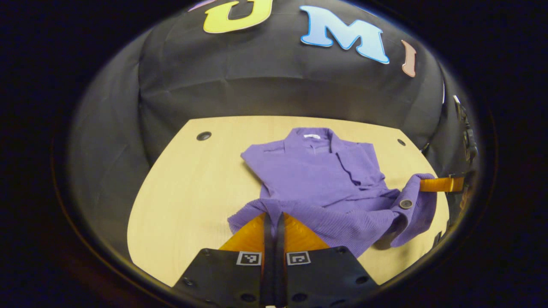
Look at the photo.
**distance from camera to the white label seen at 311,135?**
Its depth is about 42.1 cm.

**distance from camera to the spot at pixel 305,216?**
Its depth is about 14.6 cm.

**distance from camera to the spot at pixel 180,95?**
Its depth is about 50.2 cm.

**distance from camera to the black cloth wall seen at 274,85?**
Its depth is about 47.2 cm.

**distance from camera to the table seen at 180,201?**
Its depth is about 25.7 cm.

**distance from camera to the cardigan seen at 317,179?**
Its depth is about 28.4 cm.

